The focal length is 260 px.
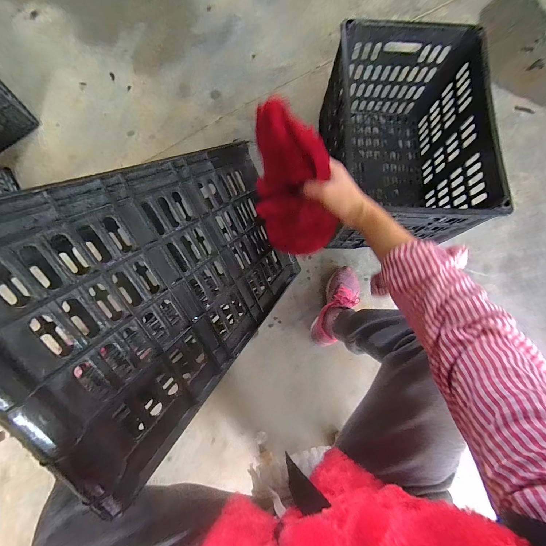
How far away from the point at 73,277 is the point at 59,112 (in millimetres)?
1013

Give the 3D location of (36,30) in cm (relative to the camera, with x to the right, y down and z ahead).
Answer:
(-87.5, -90.0, 95.8)

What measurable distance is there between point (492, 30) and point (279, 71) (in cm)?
90.3

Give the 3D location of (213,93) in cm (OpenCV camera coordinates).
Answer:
(-21.0, -62.6, 90.2)

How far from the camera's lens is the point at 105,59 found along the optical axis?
935 millimetres

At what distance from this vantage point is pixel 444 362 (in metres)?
0.255

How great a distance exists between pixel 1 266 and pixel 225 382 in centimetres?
61.4

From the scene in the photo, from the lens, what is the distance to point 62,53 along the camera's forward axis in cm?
93.6

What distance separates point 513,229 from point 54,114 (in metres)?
1.577

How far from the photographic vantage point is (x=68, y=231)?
0.807 ft

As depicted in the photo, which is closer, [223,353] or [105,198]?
[105,198]

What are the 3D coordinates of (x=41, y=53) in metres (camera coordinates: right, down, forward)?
(-0.839, -0.797, 0.935)

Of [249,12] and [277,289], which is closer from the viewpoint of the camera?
[277,289]

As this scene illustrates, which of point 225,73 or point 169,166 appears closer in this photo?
point 169,166

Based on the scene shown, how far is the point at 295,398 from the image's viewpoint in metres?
0.725

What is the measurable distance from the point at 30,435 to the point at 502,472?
342 mm

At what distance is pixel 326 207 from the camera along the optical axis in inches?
14.45

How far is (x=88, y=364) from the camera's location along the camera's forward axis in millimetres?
243

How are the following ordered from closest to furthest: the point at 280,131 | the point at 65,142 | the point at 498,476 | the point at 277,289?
the point at 498,476
the point at 280,131
the point at 277,289
the point at 65,142

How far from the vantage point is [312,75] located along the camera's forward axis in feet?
2.998

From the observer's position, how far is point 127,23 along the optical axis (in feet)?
3.179

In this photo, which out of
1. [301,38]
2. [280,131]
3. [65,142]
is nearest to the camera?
[280,131]

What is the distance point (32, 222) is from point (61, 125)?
941 mm
